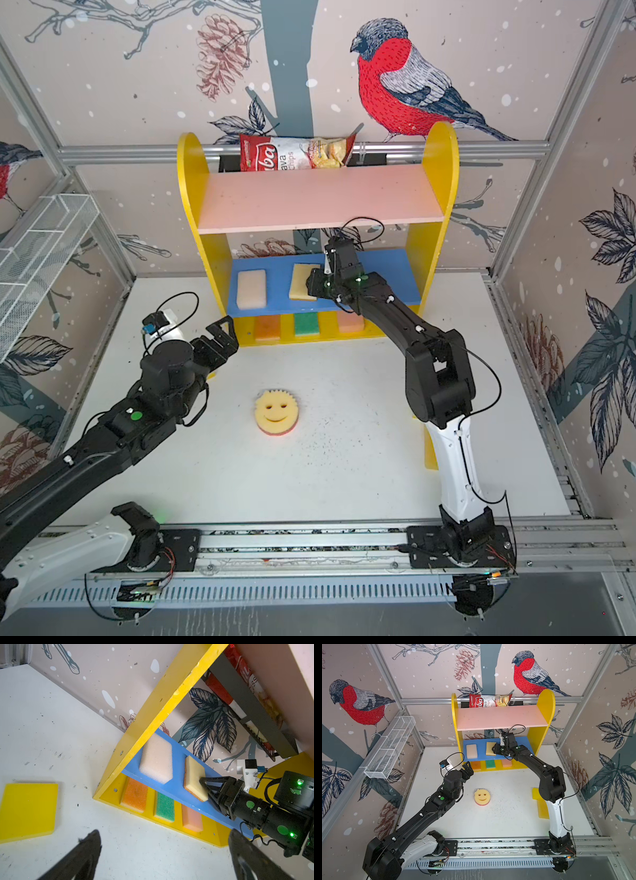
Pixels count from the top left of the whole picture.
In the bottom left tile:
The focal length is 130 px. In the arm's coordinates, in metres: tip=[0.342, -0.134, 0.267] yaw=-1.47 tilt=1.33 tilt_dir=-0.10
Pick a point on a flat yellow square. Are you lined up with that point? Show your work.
Flat yellow square: at (25, 809)
Where the gripper would land if it went straight down: (69, 878)
Gap right in the image ≈ -0.110 m
Gap up in the image ≈ 0.077 m
Image right, in the arm's axes = (cos(yaw), sin(yaw)) = (cos(-1.47), sin(-1.47)) = (0.101, -0.995)
Image up, in the arm's axes = (-sin(yaw), cos(yaw)) = (0.995, 0.101)
Move = gap right · image right + gap up · image up = -0.110 · (0.101, -0.995) + 0.077 · (0.995, 0.101) = (0.066, 0.117) m
Target = tip + move = (0.342, -0.134) + (0.066, 0.117) = (0.408, -0.017) m
Length of the move = √(0.066² + 0.117²) = 0.134 m
Lined up (within 0.02 m)? 0.134 ≥ 0.02, so no
